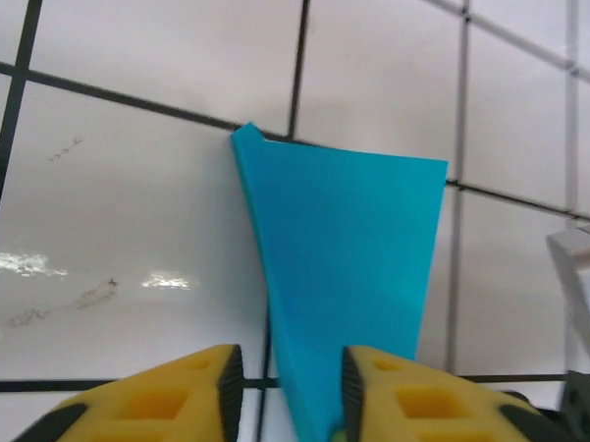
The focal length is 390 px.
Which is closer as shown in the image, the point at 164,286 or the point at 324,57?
the point at 164,286

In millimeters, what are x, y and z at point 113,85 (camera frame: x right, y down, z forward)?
(-66, -49, 139)

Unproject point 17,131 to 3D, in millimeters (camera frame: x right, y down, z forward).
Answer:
(-91, -30, 125)

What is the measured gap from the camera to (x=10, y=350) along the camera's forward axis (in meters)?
0.119

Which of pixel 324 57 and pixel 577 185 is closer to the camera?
pixel 324 57

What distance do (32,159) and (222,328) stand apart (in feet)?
0.290

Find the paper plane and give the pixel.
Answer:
(352,238)

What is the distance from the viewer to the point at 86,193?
132 millimetres

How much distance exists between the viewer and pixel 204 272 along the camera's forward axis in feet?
0.483

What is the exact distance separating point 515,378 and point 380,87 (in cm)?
17.5

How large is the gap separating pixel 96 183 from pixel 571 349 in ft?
0.909

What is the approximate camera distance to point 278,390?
0.513 feet

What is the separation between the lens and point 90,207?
132 mm

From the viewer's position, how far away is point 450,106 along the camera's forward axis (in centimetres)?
21.1

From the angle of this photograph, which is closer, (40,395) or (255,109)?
(40,395)

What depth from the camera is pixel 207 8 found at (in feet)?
0.513

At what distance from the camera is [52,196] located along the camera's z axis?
5.02 inches

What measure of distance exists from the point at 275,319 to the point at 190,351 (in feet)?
0.111
